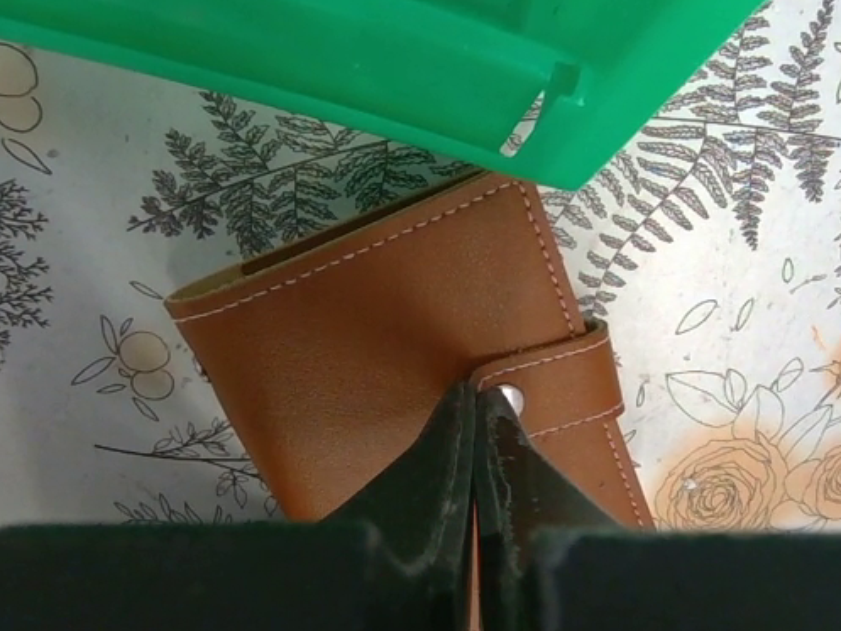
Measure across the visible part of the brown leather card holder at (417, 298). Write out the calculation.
Actual span ≈ 8.1 cm
Edge pixels: (256, 465), (606, 333)
Apparent span = √((606 − 256)² + (465 − 333)²) = 374 px
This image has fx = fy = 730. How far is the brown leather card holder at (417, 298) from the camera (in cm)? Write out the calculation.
Distance from the camera = focal length × actual span ÷ apparent span = 730 × 8.1 ÷ 374 = 15.8 cm
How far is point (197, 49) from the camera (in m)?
0.11
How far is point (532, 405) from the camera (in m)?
0.16
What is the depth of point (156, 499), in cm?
16.8
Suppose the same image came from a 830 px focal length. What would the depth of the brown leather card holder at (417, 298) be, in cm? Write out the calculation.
Distance from the camera = focal length × actual span ÷ apparent span = 830 × 8.1 ÷ 374 = 18.0 cm
